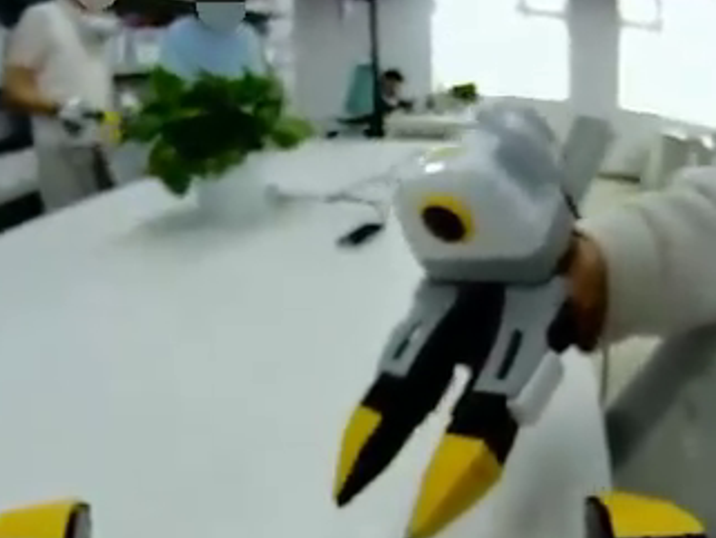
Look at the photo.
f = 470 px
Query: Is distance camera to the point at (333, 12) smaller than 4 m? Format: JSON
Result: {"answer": false}
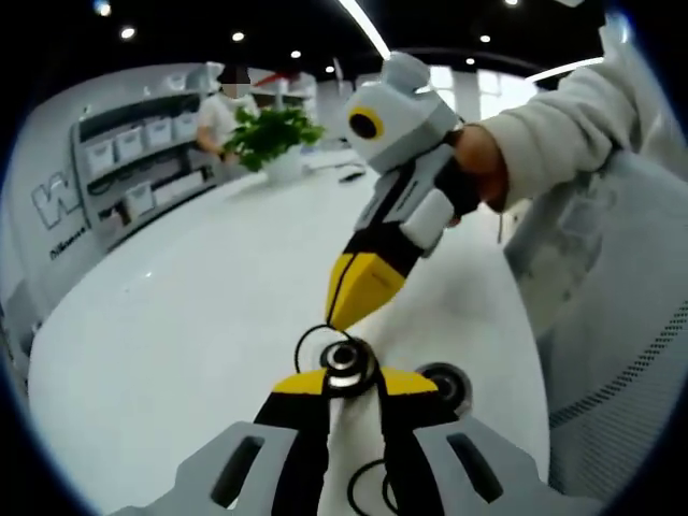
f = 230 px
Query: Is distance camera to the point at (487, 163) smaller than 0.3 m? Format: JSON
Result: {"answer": true}
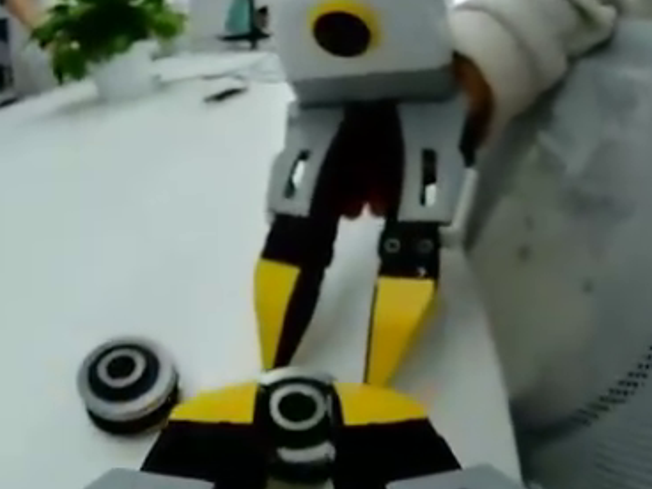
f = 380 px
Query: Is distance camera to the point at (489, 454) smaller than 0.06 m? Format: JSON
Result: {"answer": false}
